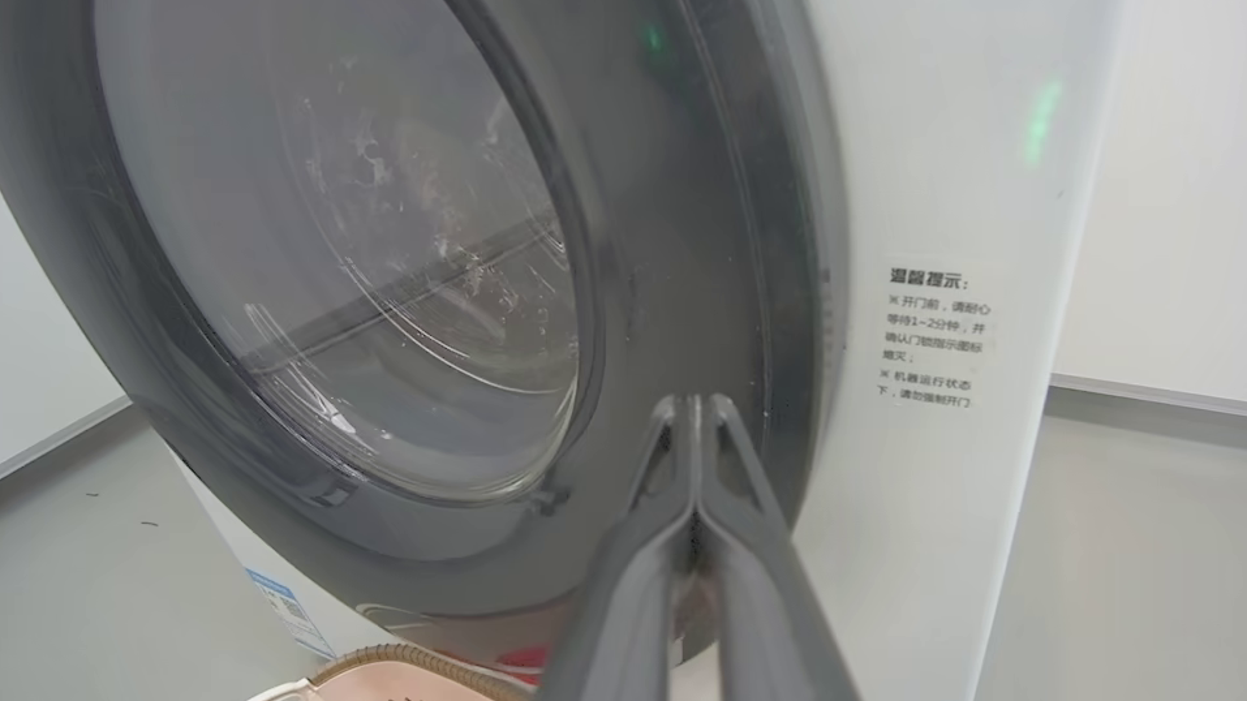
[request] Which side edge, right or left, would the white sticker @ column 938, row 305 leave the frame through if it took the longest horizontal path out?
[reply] Left.
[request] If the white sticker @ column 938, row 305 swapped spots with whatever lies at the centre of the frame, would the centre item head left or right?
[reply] Right.
